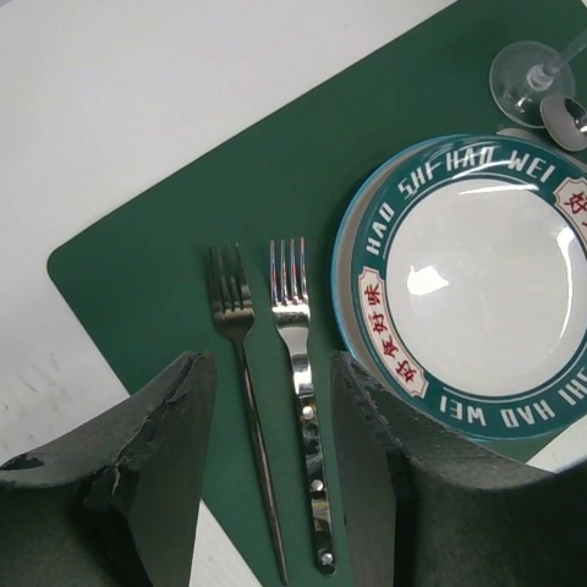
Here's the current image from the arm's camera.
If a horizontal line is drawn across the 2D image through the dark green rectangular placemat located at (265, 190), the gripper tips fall below it.
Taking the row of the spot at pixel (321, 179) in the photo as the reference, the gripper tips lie below it.
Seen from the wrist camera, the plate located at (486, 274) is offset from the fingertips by 15.3 centimeters right.
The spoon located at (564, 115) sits 36.8 centimeters from the gripper's fingertips.
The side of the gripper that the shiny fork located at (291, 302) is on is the right.
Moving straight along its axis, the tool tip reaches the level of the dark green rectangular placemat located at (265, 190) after 22.1 centimeters.
